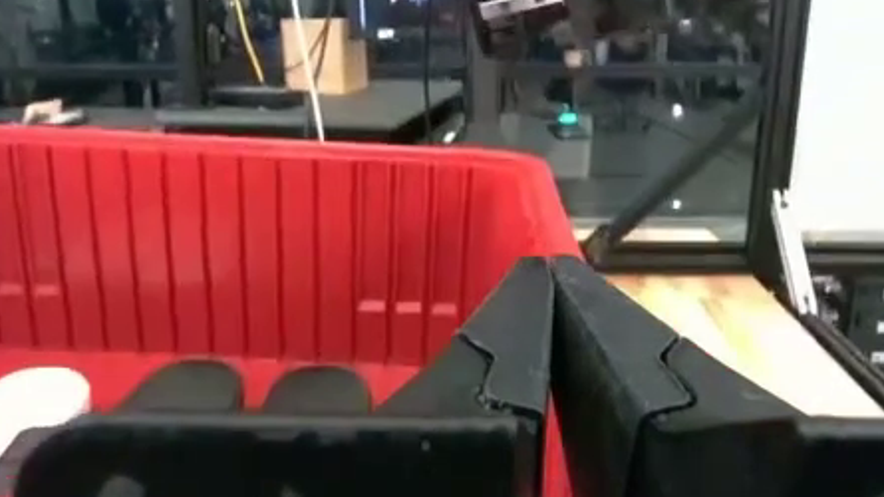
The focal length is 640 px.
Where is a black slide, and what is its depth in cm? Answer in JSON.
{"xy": [316, 388], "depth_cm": 53.2}
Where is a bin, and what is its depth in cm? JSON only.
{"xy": [100, 251], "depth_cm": 56.4}
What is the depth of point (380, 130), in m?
1.105
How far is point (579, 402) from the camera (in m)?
0.081
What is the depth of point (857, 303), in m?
0.826
